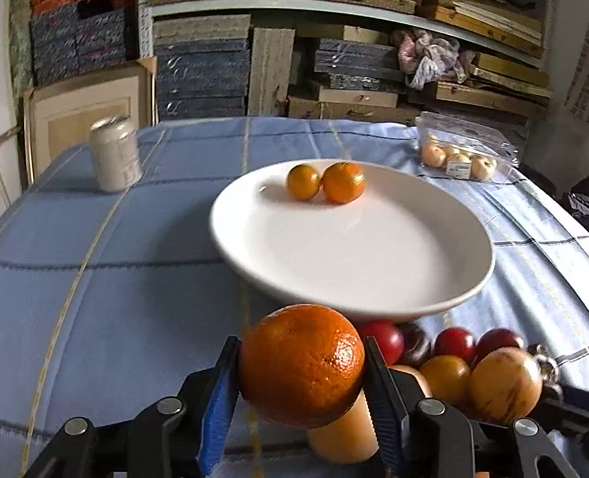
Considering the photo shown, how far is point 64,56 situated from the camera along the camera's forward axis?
39.90 inches

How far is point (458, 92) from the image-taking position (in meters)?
1.159

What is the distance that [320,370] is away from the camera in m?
0.093

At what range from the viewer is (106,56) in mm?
1067

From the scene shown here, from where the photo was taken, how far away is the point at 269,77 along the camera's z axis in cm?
123.9

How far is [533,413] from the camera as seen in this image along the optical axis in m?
0.133

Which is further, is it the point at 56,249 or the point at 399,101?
the point at 399,101

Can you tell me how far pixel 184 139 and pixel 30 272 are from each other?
355 millimetres

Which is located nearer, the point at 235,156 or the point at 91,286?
the point at 91,286

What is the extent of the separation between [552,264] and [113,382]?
45.7cm

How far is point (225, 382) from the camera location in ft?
0.305

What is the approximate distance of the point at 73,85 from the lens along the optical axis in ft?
3.308

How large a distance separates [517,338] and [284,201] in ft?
0.856

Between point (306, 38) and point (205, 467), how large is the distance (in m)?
1.480

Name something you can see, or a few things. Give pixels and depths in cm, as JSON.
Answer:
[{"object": "big orange", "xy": [301, 365], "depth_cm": 9.3}, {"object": "white plate", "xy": [476, 267], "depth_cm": 23.8}, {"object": "blue tablecloth", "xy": [89, 304], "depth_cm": 22.8}]

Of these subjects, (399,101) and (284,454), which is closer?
(284,454)

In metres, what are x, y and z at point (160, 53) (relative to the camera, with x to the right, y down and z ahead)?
(-0.542, -0.761, 1.088)

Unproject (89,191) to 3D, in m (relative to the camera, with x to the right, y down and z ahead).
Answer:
(-0.277, -0.069, 0.375)
